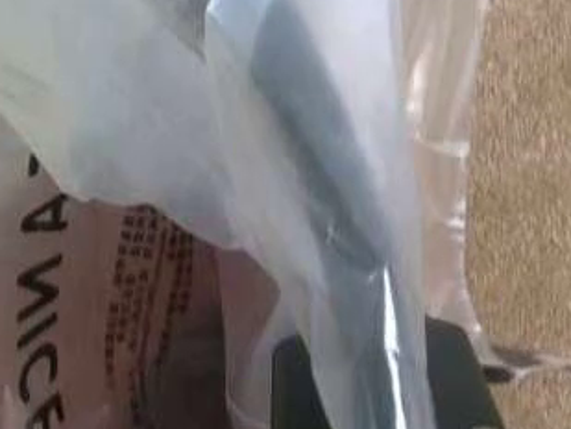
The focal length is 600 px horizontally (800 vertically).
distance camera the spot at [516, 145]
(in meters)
About 0.394 m.
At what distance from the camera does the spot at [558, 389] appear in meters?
About 0.342 m.
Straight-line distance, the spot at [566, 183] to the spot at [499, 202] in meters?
About 0.040 m.
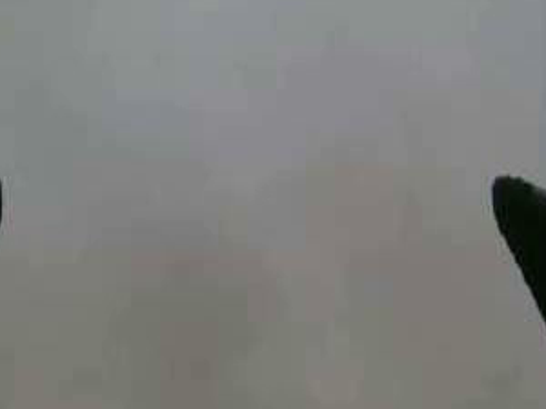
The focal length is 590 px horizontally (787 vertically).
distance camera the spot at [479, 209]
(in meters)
About 0.525 m.
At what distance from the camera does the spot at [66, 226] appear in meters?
About 0.552 m.
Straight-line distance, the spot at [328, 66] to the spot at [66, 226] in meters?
About 0.271 m.
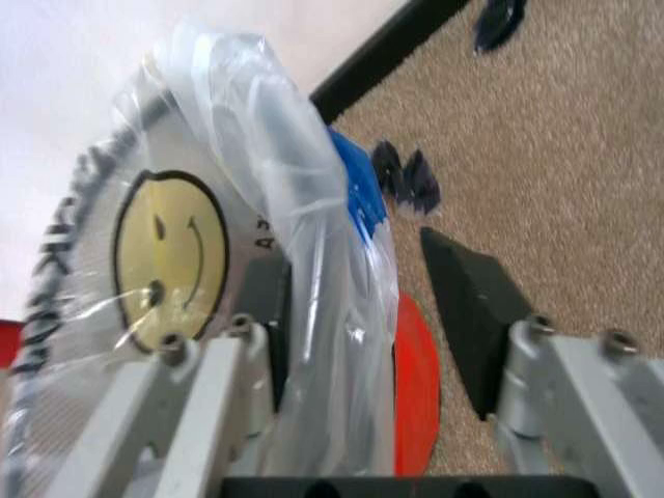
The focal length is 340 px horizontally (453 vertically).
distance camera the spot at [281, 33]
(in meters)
About 0.368 m.
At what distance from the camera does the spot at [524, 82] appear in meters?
About 0.338 m.
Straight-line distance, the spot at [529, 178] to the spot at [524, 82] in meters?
About 0.079 m.
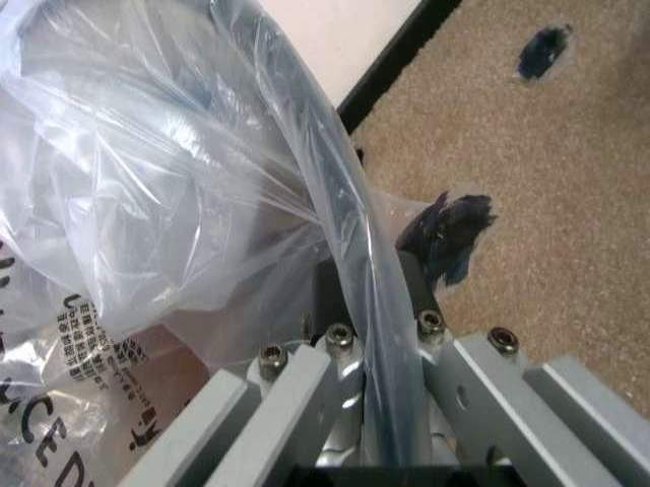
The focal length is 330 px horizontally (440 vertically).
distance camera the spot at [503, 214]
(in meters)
About 0.392 m.
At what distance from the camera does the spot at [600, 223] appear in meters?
About 0.335 m.
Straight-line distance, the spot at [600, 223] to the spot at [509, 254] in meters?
About 0.086 m.
